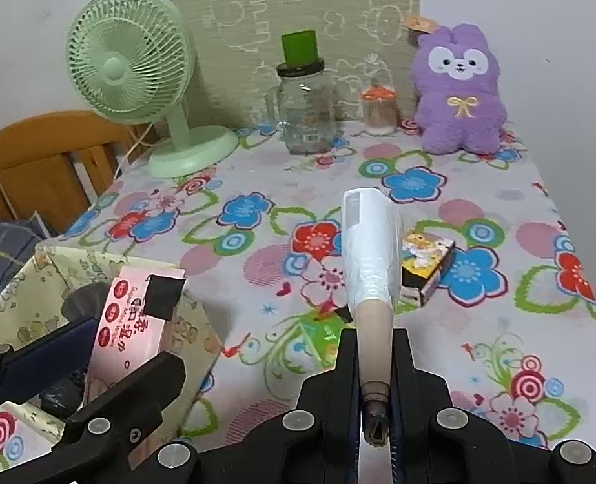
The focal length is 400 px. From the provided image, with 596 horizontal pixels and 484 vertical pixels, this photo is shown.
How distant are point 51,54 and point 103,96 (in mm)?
434

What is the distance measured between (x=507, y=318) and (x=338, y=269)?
6.69 inches

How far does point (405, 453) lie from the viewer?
6.8 cm

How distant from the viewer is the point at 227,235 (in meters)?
0.477

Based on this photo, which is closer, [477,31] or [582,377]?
[582,377]

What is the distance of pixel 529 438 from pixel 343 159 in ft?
1.495

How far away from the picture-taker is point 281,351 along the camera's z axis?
330mm

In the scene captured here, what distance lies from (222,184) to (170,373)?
1.567 ft

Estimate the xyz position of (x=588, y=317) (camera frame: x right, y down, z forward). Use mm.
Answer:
(252, 69, 277)

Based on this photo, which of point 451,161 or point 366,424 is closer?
point 366,424

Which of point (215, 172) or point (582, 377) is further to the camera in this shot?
point (215, 172)

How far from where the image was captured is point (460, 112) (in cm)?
50.8

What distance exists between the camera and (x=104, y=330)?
150 mm

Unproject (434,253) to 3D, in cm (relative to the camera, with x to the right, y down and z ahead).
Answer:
(12.3, 1.1, 34.6)

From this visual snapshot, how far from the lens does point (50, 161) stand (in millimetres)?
893

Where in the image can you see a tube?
(371, 252)

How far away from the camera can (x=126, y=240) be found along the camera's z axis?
51.6cm

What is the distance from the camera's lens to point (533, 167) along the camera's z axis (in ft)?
1.587
